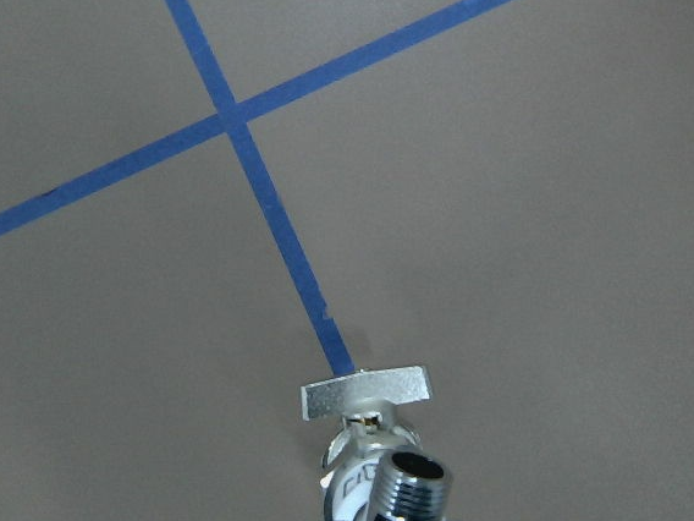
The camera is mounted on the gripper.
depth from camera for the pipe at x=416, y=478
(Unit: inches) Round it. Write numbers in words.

Five inches

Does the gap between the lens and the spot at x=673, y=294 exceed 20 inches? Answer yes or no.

No

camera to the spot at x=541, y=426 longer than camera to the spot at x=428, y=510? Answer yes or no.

Yes

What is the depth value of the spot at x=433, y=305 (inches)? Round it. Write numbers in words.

Ten inches

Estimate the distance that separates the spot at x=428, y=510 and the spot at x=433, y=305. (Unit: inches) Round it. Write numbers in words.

Five inches

